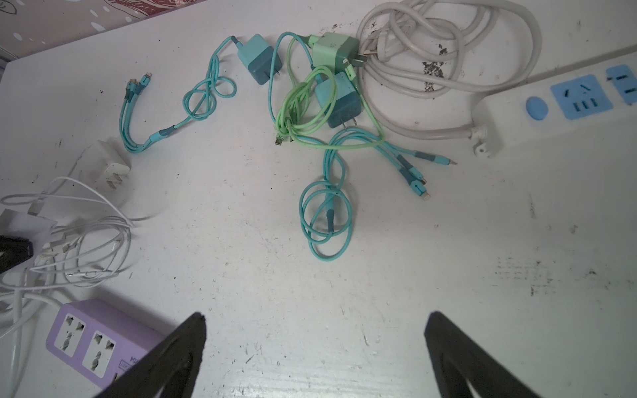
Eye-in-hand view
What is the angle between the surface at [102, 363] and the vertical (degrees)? 89
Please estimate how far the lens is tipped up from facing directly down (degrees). 18
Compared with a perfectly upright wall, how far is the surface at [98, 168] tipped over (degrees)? 76
